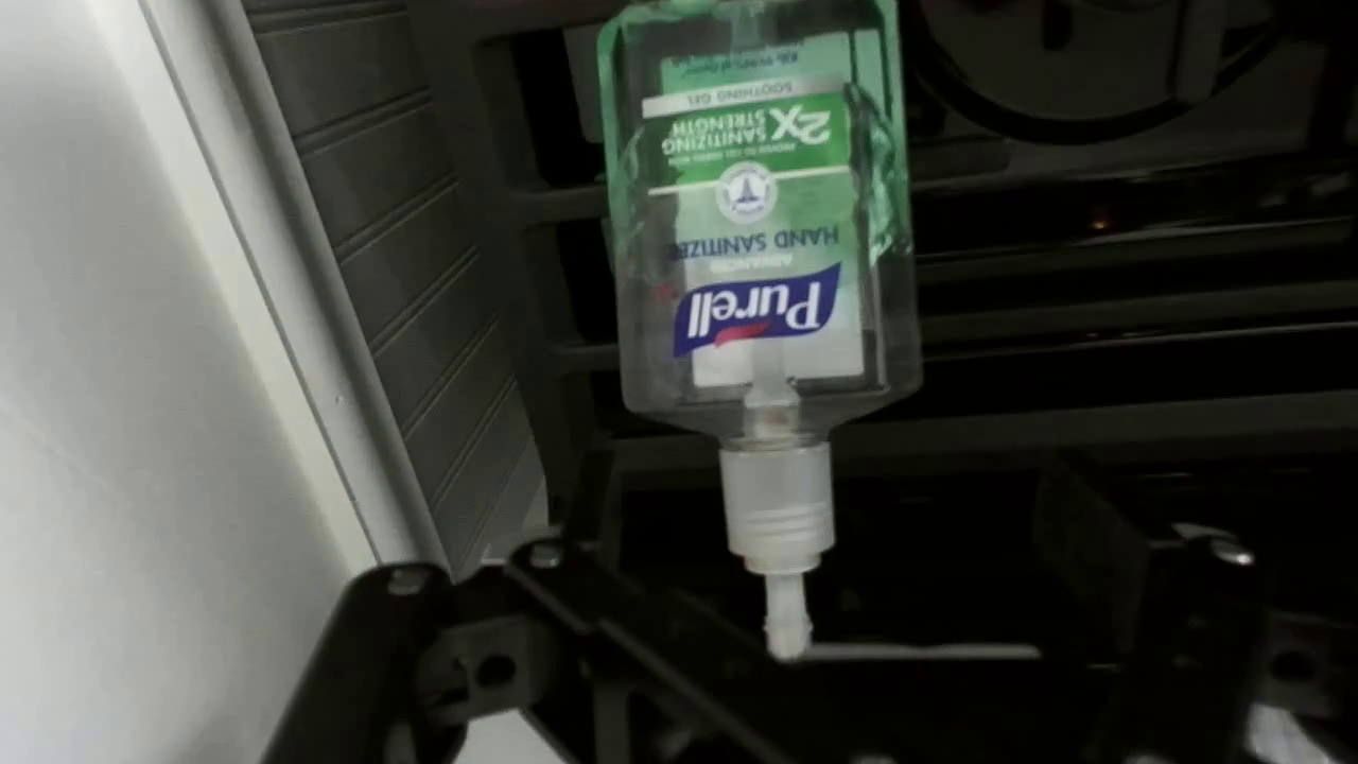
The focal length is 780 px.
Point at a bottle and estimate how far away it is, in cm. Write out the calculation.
Pixel: (751, 91)
Edges: (619, 337), (914, 315)
Size in the image = √((914 - 619)² + (337 - 315)²) = 296 px
Actual size ≈ 6.8 cm
Distance = focal length · actual size / size in the image = 780 · 6.8 / 296 = 17.9 cm
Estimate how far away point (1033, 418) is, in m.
0.24
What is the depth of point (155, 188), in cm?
23.2
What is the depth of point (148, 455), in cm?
22.7
